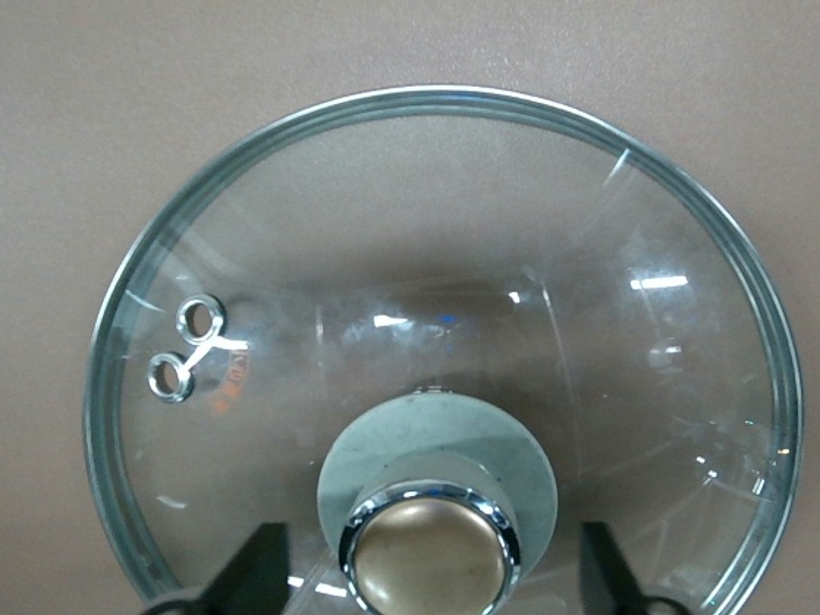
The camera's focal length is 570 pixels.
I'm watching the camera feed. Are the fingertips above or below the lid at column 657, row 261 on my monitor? below
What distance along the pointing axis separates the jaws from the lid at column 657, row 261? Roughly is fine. about 3 centimeters
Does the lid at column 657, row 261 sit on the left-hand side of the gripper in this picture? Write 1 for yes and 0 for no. 0
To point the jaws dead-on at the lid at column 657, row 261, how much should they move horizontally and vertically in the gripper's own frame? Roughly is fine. right 7 centimeters / up 8 centimeters
